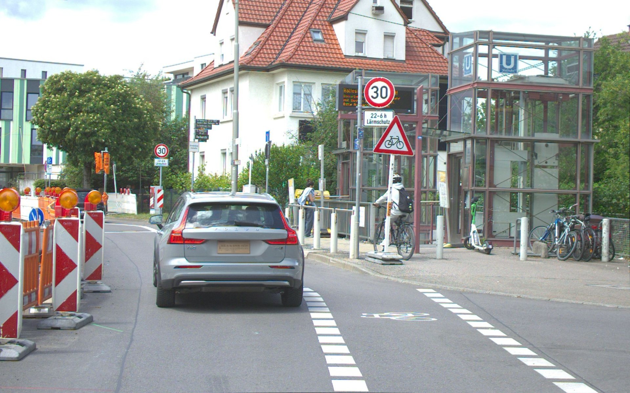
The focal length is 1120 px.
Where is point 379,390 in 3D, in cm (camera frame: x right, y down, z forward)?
(51, 152, 865)

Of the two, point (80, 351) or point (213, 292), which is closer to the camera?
point (80, 351)

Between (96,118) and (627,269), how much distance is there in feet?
122

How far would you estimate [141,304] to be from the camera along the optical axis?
14.7 metres

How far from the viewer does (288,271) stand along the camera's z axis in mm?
13248

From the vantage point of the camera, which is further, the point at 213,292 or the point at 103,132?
the point at 103,132

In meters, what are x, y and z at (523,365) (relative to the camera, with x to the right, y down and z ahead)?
(1.91, 1.56, 10.15)

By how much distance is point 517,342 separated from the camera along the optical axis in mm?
11717

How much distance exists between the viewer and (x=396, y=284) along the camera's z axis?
60.0 feet

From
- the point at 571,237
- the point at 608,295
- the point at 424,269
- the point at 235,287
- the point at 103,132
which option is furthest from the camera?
the point at 103,132

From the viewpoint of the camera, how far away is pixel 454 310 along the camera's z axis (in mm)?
14761

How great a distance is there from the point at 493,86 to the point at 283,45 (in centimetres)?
3240

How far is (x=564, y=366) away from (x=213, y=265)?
4.66 metres

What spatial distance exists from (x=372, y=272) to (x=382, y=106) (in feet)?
11.4

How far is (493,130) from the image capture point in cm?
2556

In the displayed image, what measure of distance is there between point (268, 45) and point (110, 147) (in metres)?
9.42

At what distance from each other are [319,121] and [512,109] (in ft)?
65.8

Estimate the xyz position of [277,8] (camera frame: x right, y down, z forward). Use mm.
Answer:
(-1872, -9716, 59745)

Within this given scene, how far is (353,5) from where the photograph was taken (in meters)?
57.7

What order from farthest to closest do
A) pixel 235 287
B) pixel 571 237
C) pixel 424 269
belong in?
pixel 571 237, pixel 424 269, pixel 235 287

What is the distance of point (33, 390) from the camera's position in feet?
27.3

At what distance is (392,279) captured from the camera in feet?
62.5

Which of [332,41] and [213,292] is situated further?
[332,41]
